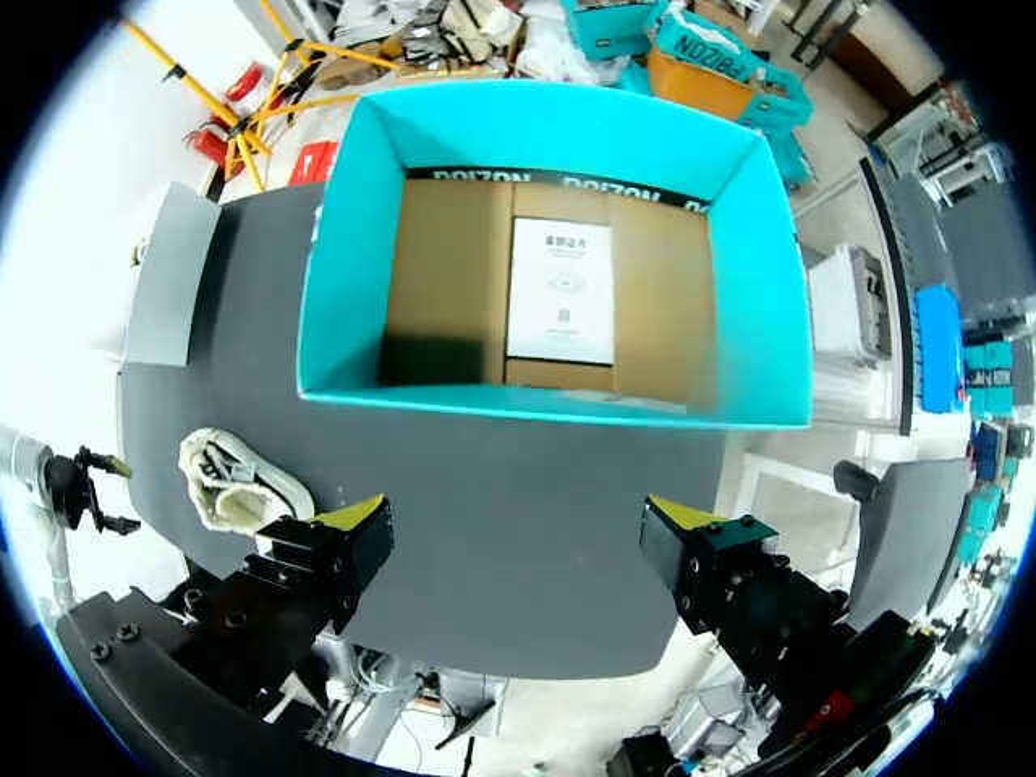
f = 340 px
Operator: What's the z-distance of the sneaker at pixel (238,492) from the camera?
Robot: Approx. 325 mm.
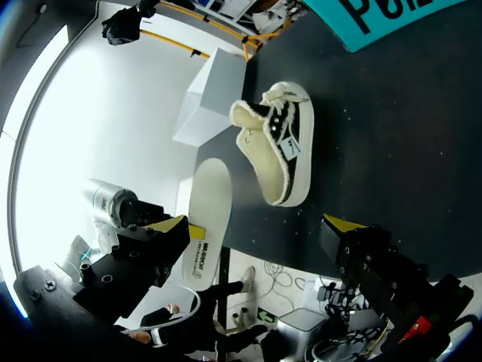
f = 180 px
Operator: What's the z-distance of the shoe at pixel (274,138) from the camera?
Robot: Approx. 272 mm.
